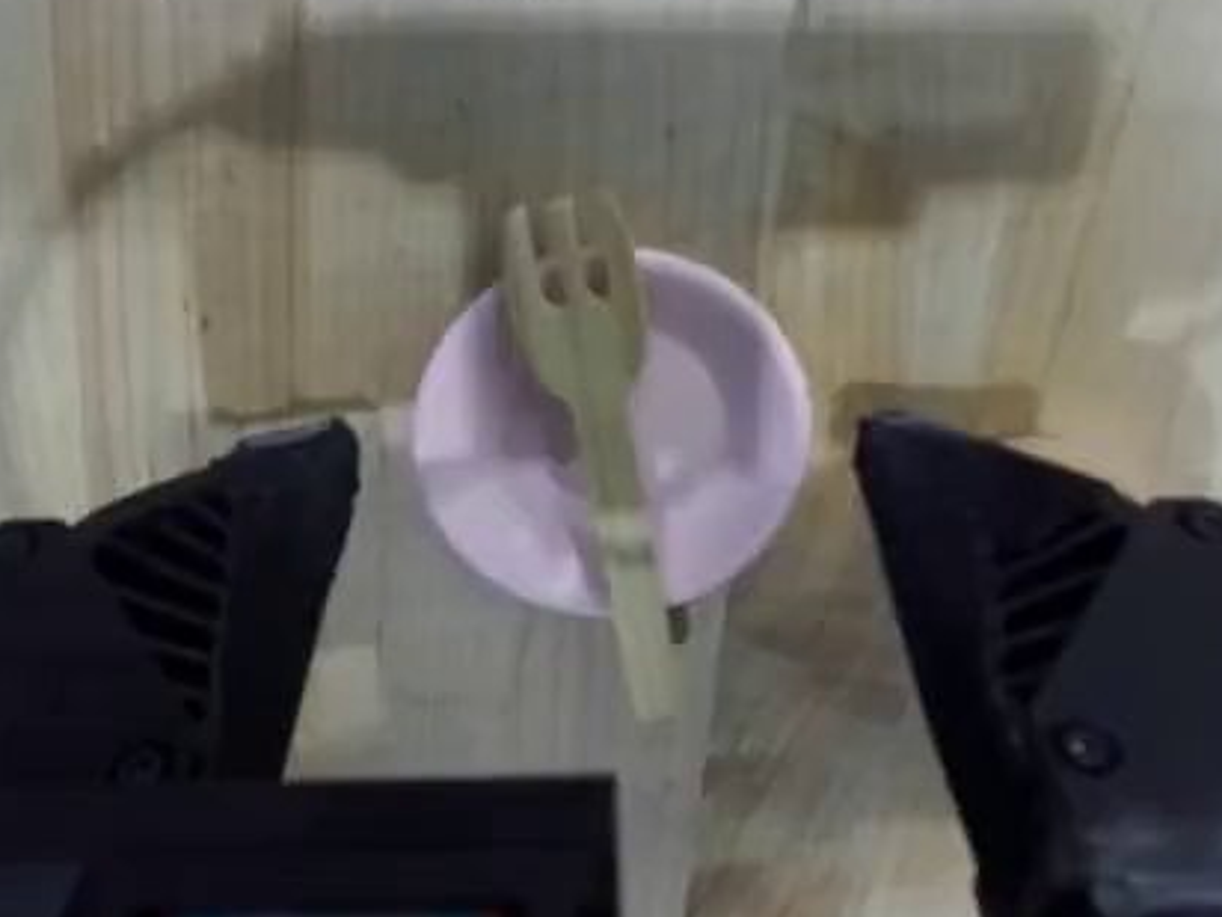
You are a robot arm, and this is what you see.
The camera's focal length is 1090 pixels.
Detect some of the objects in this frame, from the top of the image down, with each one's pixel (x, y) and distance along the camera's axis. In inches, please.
wooden fork: [573, 298], 7.9 in
pink bowl: [722, 396], 8.8 in

